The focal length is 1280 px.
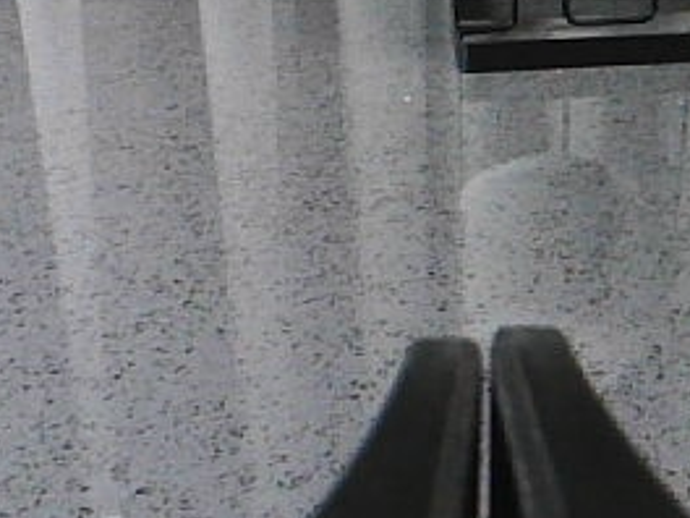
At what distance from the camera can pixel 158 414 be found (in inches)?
14.05

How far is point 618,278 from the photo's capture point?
1.307 ft

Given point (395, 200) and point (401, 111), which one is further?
point (401, 111)

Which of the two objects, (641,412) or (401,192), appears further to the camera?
(401,192)

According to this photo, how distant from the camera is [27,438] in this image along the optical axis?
1.159ft

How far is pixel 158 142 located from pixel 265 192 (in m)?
0.074

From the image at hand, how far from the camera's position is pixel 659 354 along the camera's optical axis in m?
0.359

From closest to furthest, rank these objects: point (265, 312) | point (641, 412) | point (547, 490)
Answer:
1. point (547, 490)
2. point (641, 412)
3. point (265, 312)

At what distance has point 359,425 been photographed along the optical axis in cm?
34.2

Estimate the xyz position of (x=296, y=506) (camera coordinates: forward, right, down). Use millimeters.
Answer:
(316, -11, 57)

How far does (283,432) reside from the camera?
1.128 feet

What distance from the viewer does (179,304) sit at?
410mm

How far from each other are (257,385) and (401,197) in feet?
0.411

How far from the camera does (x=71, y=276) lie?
1.418ft

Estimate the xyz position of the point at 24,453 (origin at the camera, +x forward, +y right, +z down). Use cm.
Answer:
(34.8, -7.9, 4.8)

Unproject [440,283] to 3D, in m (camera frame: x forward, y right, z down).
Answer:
(0.406, 0.030, 0.008)

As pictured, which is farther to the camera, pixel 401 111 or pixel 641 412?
pixel 401 111

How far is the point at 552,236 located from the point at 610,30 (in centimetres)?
19.9

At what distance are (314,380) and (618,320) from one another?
0.295 ft

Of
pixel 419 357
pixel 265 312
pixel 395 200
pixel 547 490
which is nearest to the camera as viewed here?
pixel 547 490

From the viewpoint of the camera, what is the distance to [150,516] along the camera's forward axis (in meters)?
0.320

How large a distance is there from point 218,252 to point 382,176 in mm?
78

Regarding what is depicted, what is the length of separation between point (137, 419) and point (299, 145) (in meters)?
0.187
